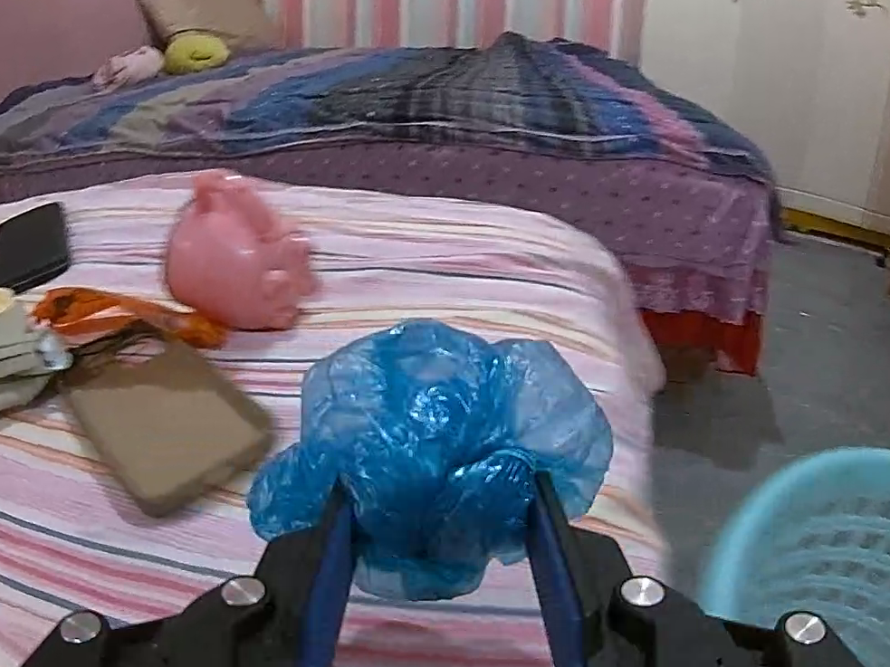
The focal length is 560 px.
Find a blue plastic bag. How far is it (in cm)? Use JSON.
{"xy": [435, 424], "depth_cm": 11.4}
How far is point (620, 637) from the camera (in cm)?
7.0
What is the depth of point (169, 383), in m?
0.267
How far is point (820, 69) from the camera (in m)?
1.716
